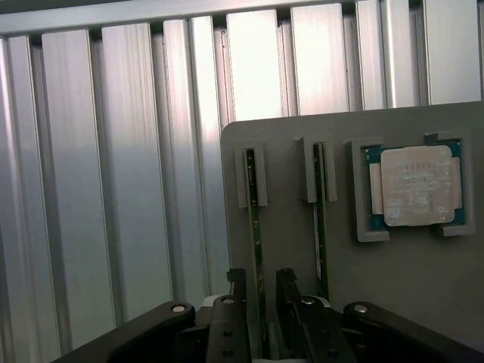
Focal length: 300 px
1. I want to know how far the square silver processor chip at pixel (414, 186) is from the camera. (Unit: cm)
16.1
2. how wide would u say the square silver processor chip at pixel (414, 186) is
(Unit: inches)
1.7
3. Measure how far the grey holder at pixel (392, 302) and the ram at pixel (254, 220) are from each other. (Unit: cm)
9.8
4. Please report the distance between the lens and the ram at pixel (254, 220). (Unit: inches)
6.6
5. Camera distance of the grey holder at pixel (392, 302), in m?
0.176
